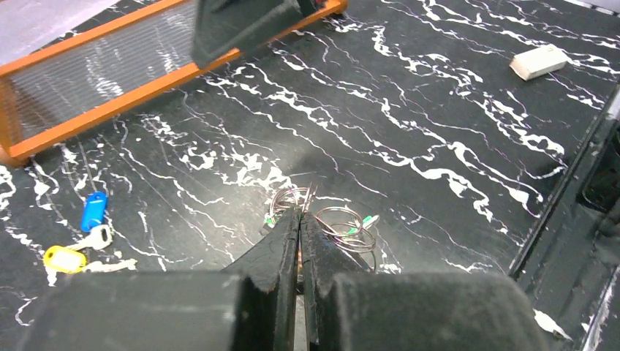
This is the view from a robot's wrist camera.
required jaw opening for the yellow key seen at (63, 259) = 2.3 cm
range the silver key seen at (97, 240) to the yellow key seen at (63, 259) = 3.6 cm
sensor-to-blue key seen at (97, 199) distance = 35.5 cm
